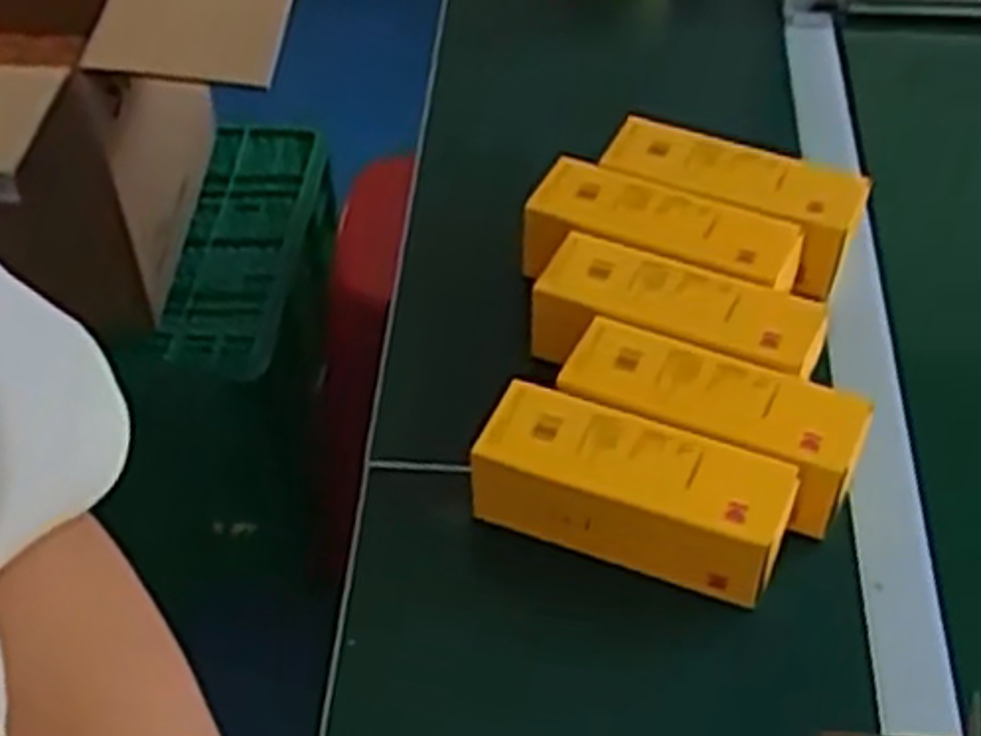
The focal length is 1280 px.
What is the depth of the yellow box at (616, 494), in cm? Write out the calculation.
Opposite edges: (474, 442), (780, 541)
Physical span ≈ 18.5 cm
Apparent span = √((780 - 474)² + (541 - 442)²) = 322 px
Depth = focal length × physical span / apparent span = 1280 × 18.5 / 322 = 73.5 cm
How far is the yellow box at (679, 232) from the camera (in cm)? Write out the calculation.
Opposite edges: (522, 220), (802, 234)
Physical span ≈ 18.9 cm
Apparent span = √((802 - 522)² + (234 - 220)²) = 280 px
Depth = focal length × physical span / apparent span = 1280 × 18.9 / 280 = 86.4 cm
